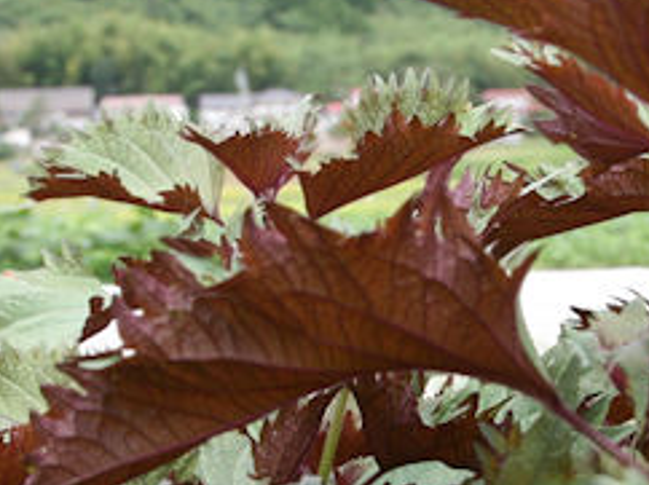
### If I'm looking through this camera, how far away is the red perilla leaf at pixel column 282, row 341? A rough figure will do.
44 centimeters.

